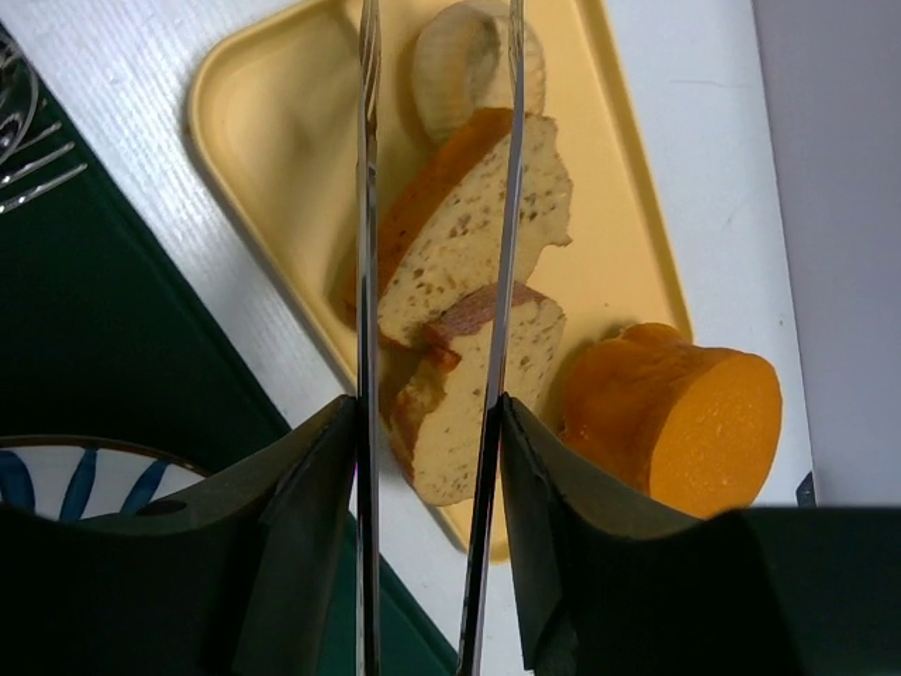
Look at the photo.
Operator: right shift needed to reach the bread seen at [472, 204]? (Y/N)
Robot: Y
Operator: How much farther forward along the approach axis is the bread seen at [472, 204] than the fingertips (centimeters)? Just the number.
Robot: 10.3
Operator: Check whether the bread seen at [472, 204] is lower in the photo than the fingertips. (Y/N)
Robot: N
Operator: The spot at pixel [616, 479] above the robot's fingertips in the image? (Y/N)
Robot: N
